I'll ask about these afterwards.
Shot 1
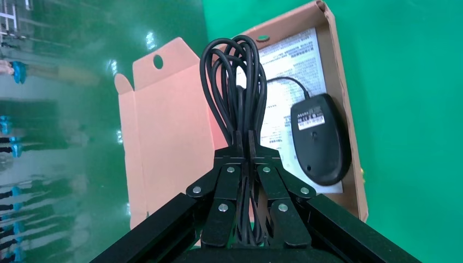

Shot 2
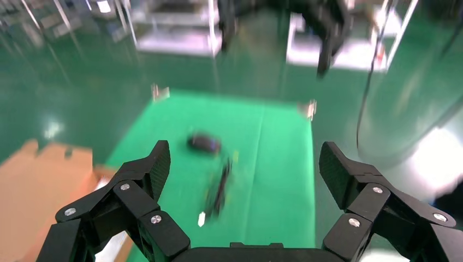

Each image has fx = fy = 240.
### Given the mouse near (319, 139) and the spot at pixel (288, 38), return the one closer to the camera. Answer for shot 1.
the mouse near (319, 139)

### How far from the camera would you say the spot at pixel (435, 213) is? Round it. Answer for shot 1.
about 9 in

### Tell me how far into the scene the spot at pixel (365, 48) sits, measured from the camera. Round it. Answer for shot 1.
about 10 in

